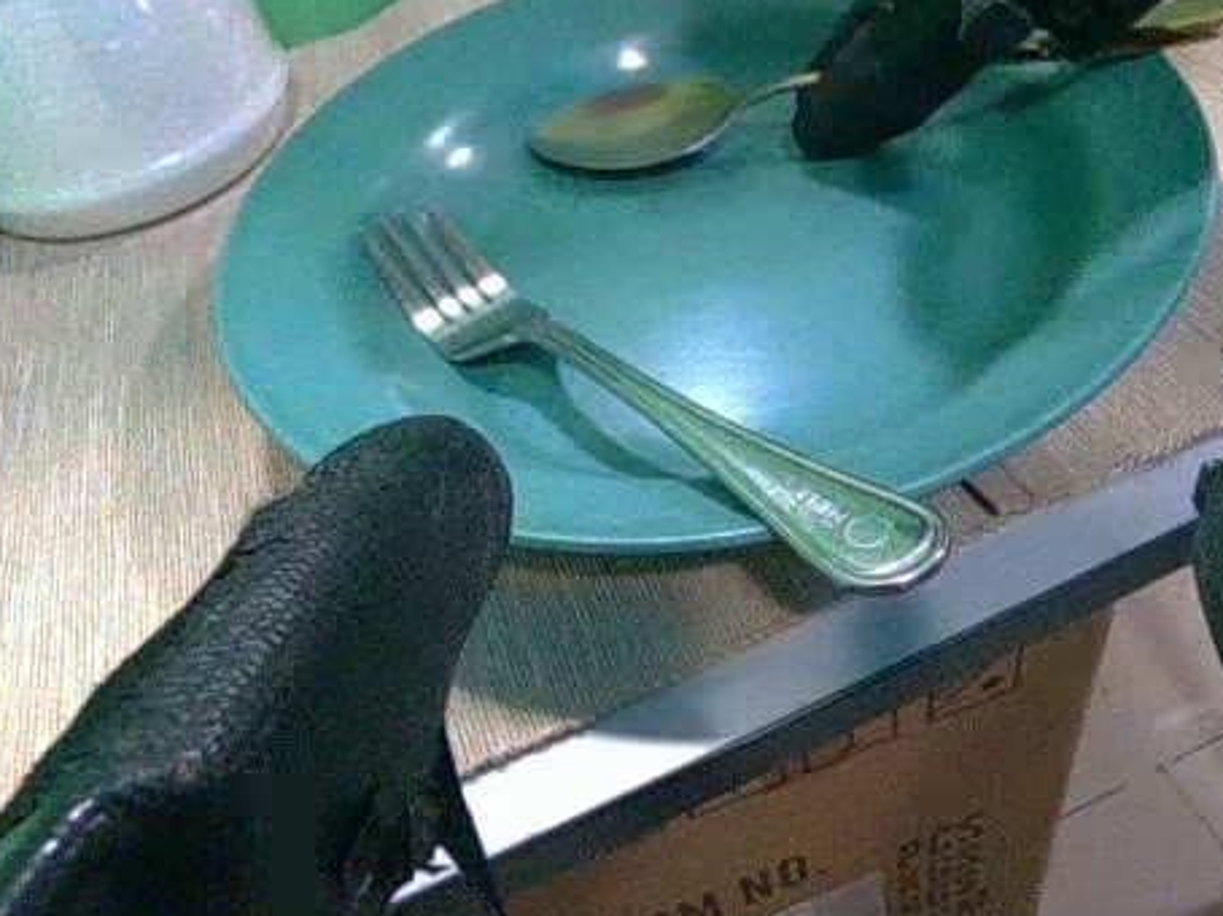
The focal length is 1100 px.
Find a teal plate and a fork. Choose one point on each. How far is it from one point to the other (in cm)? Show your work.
Teal plate: pixel (965, 319), depth ≈ 25.2 cm
Fork: pixel (631, 391), depth ≈ 21.4 cm
Gap in the image plane ≈ 7.4 cm
Depth gap = 25.2 − 21.4 = 3.8 cm
Straight-line distance = √(gap in the image plane² + depth gap²) = √(7.4² + 3.8²) = 8.3 cm
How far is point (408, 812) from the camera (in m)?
0.08
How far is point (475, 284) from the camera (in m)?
0.27
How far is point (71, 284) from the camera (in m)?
0.32
